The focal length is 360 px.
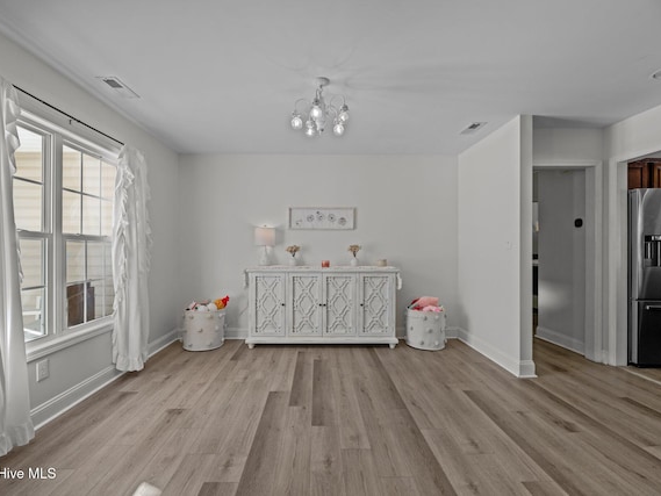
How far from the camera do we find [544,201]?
474 cm

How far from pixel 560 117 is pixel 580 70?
1045 millimetres

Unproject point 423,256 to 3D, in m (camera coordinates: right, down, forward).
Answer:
(1.24, 0.11, 4.79)

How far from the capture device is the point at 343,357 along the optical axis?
3909mm

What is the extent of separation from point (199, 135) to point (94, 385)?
264cm

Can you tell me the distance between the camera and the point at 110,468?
6.19 feet

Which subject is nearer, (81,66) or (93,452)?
(93,452)

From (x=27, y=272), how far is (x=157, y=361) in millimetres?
1674

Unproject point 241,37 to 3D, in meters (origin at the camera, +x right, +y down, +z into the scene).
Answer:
(-0.53, -1.23, 2.08)

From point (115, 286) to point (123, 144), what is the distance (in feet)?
4.38

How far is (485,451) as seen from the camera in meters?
2.10

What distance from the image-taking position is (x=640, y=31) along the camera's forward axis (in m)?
2.06

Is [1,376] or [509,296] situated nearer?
[1,376]

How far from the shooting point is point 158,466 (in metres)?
1.91

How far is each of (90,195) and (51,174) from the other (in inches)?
20.7

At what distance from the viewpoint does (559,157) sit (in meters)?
3.79

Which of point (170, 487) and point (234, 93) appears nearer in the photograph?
point (170, 487)

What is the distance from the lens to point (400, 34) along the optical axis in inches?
80.5

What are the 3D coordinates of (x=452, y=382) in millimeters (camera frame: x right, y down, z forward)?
(1079, 1196, 3183)

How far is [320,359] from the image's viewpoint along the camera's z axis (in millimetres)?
3813

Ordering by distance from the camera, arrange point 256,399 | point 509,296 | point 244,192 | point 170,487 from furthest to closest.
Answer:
point 244,192, point 509,296, point 256,399, point 170,487

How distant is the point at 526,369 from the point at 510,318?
1.56 ft

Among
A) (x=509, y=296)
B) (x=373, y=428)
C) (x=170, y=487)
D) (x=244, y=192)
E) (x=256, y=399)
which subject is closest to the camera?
(x=170, y=487)
